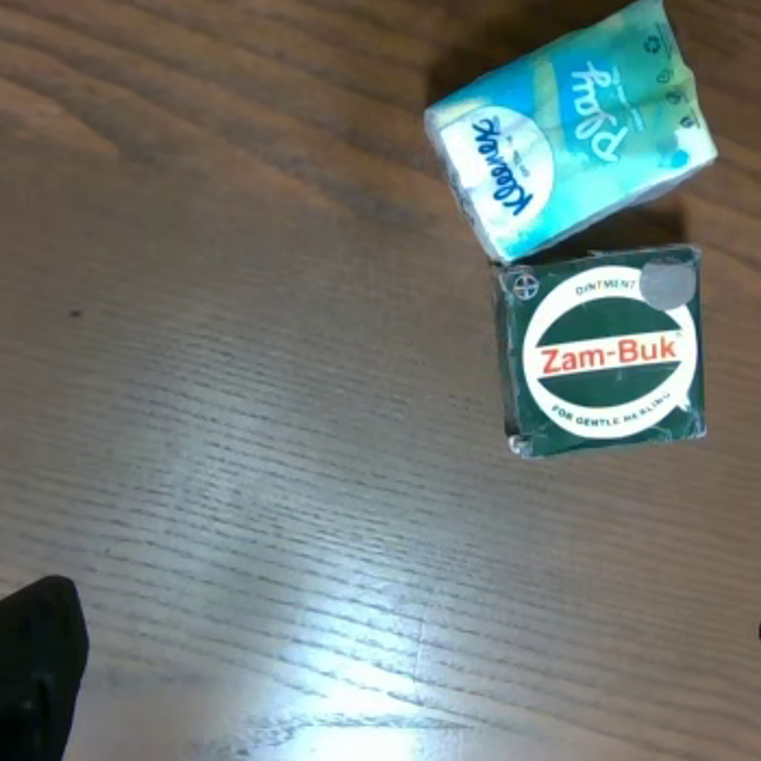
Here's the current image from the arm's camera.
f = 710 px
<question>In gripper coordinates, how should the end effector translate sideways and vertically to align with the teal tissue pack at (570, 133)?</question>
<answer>Right: 4.4 centimeters; up: 4.4 centimeters.</answer>
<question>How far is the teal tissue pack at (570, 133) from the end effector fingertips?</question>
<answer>15.4 centimeters.</answer>
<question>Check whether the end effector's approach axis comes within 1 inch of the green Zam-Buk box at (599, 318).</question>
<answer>No.</answer>
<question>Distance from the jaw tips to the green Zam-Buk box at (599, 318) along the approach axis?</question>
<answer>13.6 centimeters.</answer>
